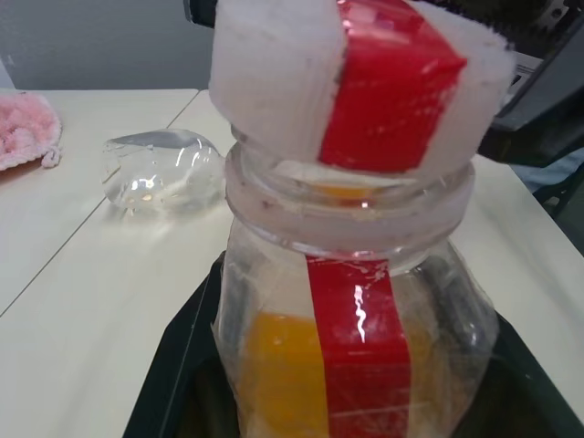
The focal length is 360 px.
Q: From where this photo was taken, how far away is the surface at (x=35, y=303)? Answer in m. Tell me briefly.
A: Close to 0.241 m.
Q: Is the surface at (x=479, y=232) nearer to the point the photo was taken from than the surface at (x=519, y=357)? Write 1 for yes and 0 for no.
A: 0
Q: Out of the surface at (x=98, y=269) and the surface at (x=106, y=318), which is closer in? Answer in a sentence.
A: It's the surface at (x=106, y=318).
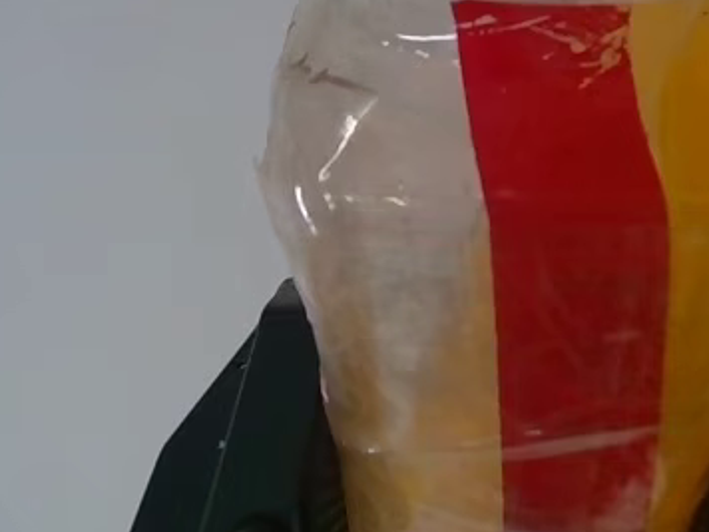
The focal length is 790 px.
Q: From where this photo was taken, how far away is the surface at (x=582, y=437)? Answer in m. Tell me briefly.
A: Close to 0.061 m.
